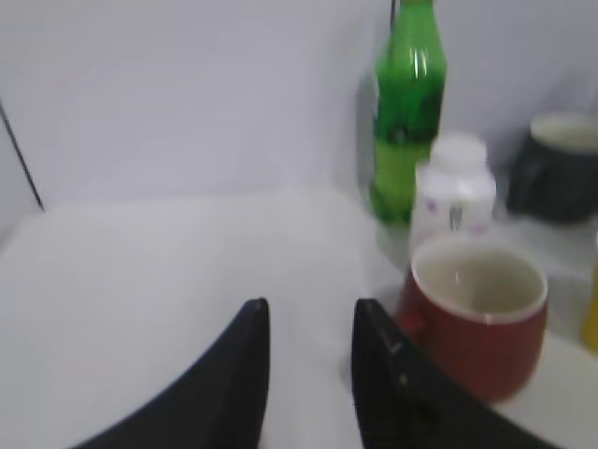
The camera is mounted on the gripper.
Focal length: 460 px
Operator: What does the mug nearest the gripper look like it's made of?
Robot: It looks like glazed ceramic.
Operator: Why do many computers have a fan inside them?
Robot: The fan moves air through the computer to keep its parts from overheating.
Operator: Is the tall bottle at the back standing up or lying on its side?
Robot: Standing upright
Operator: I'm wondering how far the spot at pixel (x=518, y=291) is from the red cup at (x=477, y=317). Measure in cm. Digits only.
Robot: 5.1
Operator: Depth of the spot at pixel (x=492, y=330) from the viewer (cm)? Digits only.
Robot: 23.9
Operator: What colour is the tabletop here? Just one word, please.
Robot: White
